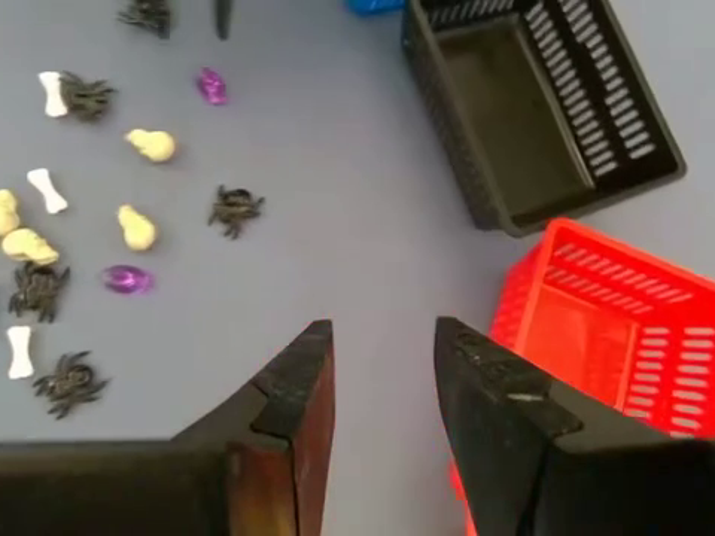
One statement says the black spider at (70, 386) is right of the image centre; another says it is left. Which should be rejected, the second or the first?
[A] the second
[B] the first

[B] the first

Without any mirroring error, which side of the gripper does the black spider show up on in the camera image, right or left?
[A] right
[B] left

[B] left

